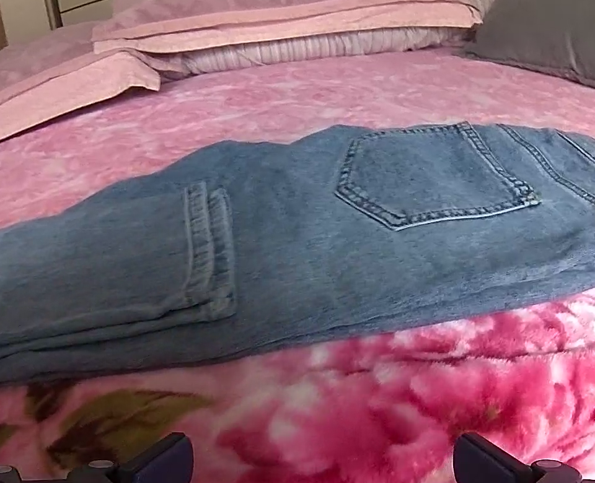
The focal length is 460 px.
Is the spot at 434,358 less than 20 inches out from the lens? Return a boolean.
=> True
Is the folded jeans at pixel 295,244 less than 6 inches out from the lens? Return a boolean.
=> False
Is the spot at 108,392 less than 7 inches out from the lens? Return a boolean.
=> False
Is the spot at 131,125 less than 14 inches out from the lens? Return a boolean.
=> False
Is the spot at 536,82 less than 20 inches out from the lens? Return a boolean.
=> False
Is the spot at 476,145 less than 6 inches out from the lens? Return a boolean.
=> False
